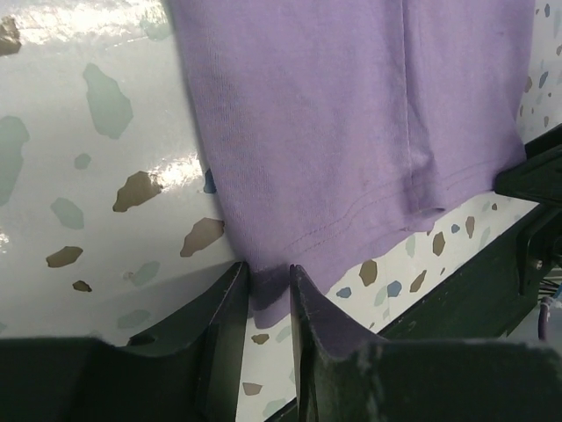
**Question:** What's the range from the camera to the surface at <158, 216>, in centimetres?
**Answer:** About 12.5 cm.

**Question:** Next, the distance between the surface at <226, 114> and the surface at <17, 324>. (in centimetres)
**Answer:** About 9.9 cm.

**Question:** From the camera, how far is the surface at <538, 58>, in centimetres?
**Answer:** About 25.9 cm.

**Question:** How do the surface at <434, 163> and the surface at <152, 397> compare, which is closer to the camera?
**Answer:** The surface at <152, 397>.

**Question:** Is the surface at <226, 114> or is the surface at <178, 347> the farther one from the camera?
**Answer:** The surface at <226, 114>.

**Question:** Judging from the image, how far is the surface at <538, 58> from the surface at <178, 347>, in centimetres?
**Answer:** About 32.3 cm.

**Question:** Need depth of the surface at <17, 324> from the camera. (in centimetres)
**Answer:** About 10.8 cm.

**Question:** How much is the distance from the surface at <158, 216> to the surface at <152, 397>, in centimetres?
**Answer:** About 8.2 cm.

